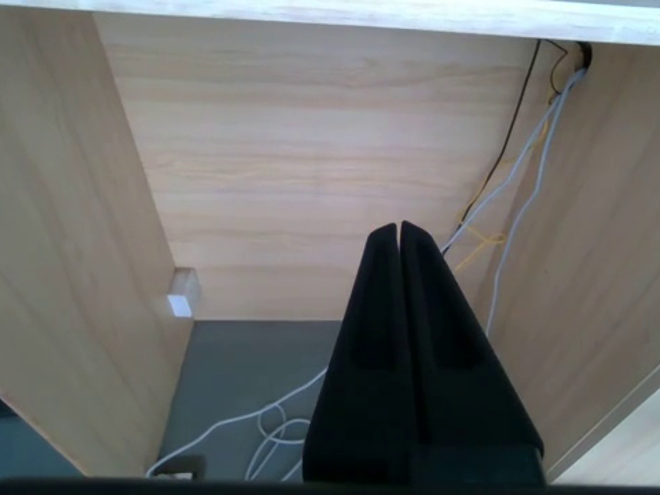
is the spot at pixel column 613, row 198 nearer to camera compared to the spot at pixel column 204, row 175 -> Yes
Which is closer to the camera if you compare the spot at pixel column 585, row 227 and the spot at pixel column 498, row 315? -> spot at pixel column 585, row 227
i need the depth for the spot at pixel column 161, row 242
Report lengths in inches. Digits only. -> 39.6
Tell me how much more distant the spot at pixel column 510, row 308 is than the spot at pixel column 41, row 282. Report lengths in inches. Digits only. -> 11.7
